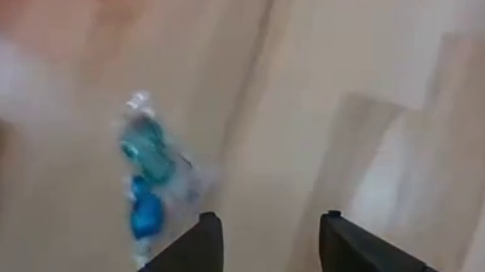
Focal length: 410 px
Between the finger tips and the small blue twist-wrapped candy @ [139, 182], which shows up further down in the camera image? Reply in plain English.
The finger tips are further down in the camera image.
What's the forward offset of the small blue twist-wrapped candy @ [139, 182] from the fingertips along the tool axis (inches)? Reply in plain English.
Measured along the approach axis, the fingertips are short of the small blue twist-wrapped candy @ [139, 182] by 5.0 in.
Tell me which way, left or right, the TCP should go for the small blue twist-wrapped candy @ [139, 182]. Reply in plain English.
To center on the small blue twist-wrapped candy @ [139, 182], the arm must translate left.
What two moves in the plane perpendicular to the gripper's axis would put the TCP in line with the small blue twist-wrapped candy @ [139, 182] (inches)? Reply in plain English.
To center the small blue twist-wrapped candy @ [139, 182] on the tool axis, the gripper moves 2.6 in to the left and 1.6 in down.
